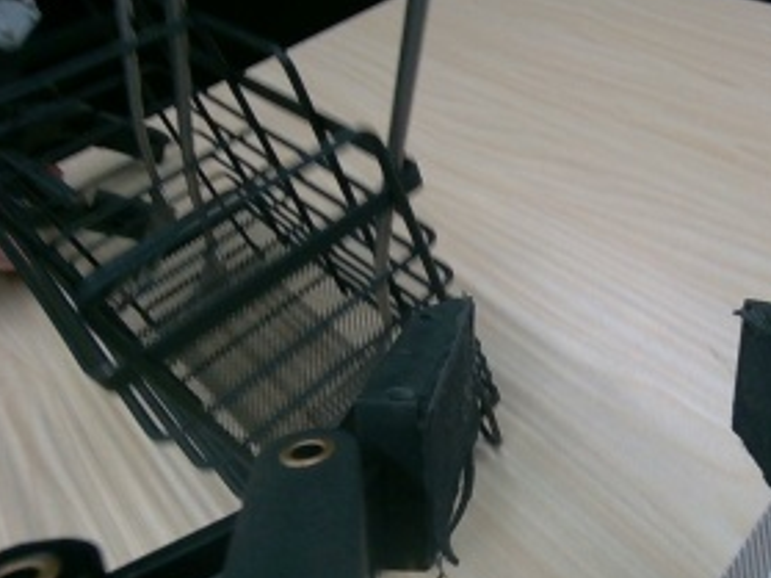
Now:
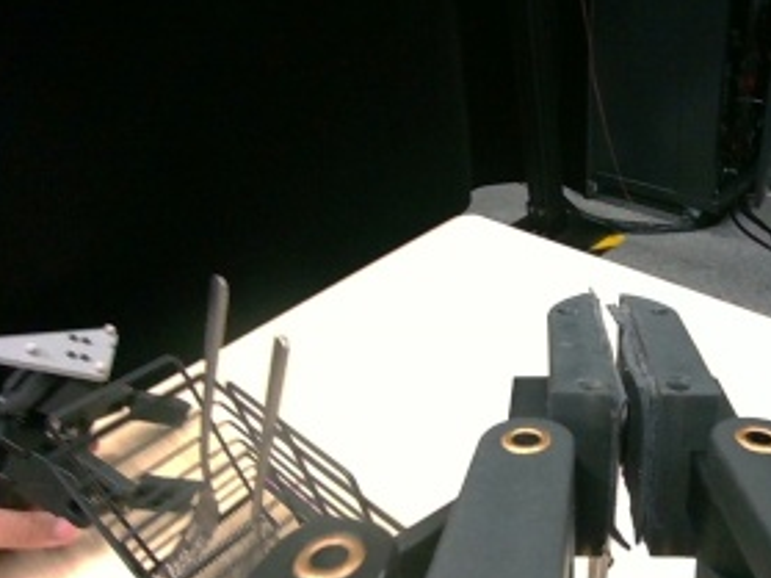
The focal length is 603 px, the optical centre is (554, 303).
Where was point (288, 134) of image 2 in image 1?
out of view
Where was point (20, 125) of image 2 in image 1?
out of view
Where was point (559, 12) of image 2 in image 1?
out of view
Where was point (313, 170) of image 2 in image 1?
out of view
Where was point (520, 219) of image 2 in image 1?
hidden
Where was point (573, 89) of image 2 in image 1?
out of view
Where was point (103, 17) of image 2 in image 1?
out of view
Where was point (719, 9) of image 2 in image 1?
out of view
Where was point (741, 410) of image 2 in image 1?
out of view
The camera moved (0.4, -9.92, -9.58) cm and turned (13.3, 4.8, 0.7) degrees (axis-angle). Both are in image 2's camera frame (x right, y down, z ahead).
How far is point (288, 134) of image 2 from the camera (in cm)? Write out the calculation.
In image 1: out of view, so can't triangulate
Depth by eye ≈ 125.4 cm
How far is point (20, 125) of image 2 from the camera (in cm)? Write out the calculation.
In image 1: out of view, so can't triangulate
Depth by eye ≈ 88.7 cm
